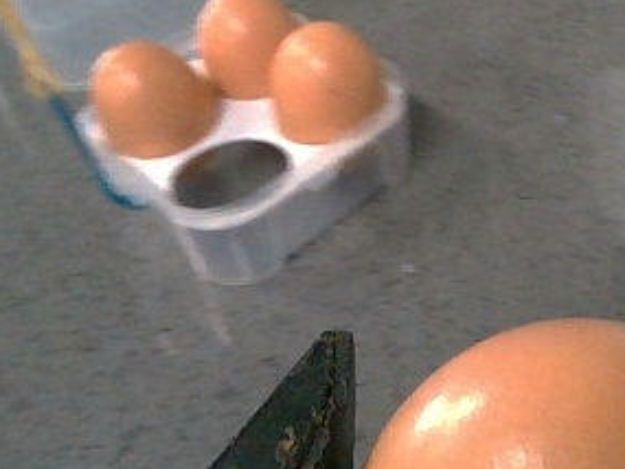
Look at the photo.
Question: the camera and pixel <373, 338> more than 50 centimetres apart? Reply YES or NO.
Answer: NO.

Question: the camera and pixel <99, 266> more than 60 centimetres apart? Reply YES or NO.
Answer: NO.

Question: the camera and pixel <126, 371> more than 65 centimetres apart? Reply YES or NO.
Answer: NO.

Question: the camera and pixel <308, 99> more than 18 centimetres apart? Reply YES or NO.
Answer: YES.

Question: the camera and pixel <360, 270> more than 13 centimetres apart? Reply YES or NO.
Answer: YES.

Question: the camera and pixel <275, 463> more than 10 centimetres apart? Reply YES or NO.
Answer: NO.

